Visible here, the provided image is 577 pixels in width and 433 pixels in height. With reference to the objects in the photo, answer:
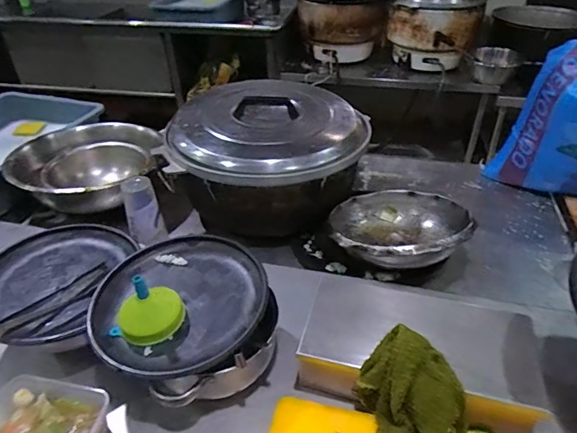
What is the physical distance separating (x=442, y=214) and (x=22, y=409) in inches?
32.96

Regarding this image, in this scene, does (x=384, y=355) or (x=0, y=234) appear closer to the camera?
(x=384, y=355)

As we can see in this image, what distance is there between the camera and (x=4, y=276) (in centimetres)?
71.8

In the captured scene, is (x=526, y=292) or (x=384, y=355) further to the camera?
(x=526, y=292)

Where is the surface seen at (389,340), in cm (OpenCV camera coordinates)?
(13.1, 16.0, 57.9)

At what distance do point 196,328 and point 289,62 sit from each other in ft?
8.075

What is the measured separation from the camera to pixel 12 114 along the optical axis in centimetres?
142.5

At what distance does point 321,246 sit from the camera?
1.019 meters

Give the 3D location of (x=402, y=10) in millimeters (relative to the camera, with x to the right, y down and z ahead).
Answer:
(620, -1124, 2372)

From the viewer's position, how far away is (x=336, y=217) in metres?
1.018

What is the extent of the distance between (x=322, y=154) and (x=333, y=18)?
1880 millimetres

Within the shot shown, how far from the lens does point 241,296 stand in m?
0.661

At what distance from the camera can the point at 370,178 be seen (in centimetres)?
128.0

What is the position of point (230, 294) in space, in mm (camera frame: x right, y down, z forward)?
(-87, 116, 672)

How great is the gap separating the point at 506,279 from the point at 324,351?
0.486 metres

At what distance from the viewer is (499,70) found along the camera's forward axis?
2484 millimetres

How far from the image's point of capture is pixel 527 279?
0.900 metres

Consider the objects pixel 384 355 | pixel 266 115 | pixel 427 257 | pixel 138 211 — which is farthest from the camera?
pixel 266 115

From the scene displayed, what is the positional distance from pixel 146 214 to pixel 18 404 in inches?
16.77

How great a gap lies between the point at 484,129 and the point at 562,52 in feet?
5.764

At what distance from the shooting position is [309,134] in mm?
984

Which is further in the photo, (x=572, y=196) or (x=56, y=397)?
(x=572, y=196)

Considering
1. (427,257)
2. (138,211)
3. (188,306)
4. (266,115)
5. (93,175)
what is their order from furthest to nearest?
1. (93,175)
2. (266,115)
3. (138,211)
4. (427,257)
5. (188,306)
